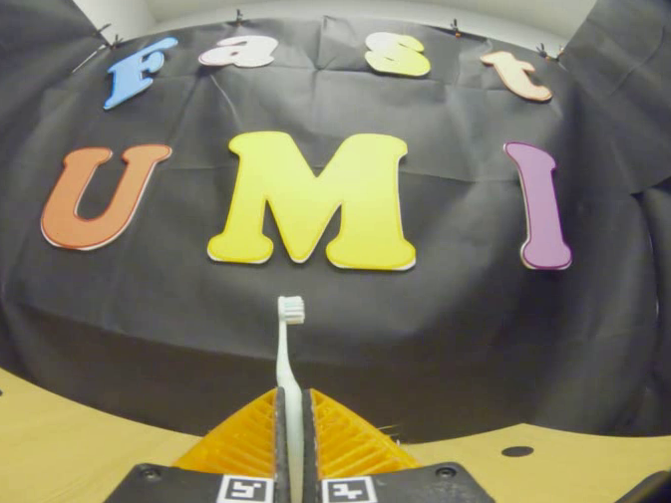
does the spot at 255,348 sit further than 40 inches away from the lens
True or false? False.
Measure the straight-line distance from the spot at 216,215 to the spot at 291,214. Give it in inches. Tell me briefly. Somewhere around 5.4 inches.
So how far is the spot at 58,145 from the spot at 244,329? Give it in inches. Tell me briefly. Somewhere around 31.3 inches.
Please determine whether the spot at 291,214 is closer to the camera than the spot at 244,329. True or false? False.
